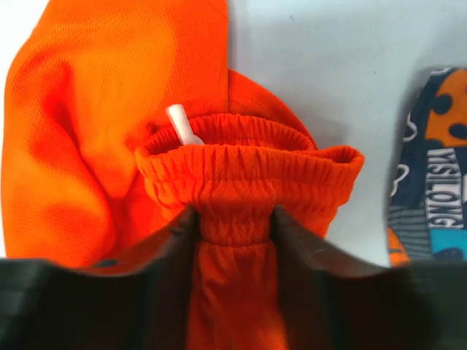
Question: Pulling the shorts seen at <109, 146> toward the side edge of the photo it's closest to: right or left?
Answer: left

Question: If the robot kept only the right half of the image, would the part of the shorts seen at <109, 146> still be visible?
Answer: no

